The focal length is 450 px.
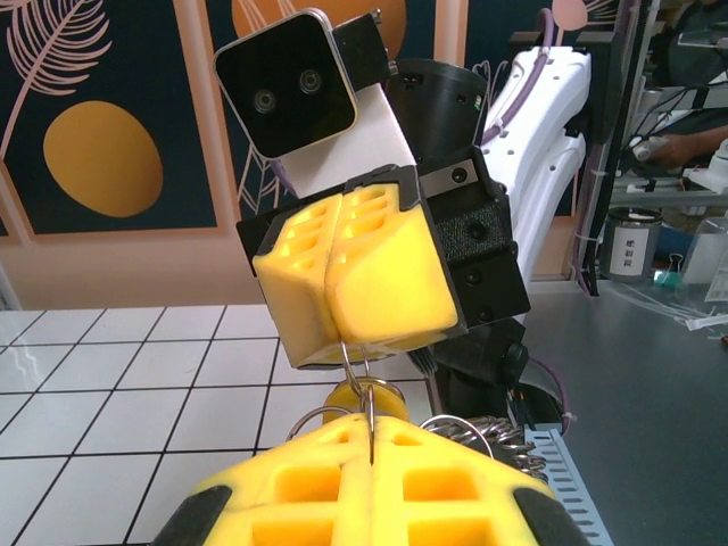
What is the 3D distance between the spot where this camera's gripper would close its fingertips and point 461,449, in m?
0.03

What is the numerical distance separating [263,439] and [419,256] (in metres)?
0.45

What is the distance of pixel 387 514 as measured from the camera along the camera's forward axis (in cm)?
5.8

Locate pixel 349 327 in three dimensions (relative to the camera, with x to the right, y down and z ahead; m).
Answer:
(-0.003, 0.011, 0.099)

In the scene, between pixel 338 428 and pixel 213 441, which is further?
pixel 213 441

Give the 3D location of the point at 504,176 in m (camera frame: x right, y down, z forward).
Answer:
(0.105, -0.073, 0.330)

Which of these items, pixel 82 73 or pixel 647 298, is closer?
pixel 82 73

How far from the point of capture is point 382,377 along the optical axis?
580 millimetres

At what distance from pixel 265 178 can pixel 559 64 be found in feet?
1.52

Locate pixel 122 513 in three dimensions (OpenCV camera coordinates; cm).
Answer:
(-22.8, 22.6, 42.3)

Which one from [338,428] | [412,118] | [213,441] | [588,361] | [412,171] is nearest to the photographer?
[338,428]

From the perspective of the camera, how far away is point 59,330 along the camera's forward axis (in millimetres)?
687

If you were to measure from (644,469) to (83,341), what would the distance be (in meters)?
0.74

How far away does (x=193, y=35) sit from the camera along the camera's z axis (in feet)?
2.01

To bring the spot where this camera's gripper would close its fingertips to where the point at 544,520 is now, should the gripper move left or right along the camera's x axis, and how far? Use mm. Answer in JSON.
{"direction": "right", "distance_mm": 22}

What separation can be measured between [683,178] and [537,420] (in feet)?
3.30

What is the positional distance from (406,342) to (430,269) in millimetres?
20

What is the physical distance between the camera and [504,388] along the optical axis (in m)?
0.45

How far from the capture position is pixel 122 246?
0.76 m

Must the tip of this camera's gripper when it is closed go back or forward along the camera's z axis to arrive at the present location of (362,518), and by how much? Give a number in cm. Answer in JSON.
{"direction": "back", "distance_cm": 3.6}

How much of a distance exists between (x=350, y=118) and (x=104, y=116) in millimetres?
651

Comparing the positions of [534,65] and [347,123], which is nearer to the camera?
[347,123]

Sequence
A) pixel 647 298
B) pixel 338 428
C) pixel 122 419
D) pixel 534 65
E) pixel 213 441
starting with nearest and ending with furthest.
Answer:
pixel 338 428
pixel 534 65
pixel 213 441
pixel 122 419
pixel 647 298

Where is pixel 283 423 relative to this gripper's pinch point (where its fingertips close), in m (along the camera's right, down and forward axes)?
(-0.091, 0.136, 0.423)

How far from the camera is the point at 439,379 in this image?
54.4 cm

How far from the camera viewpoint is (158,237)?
754 mm

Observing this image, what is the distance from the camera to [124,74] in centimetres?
63.6
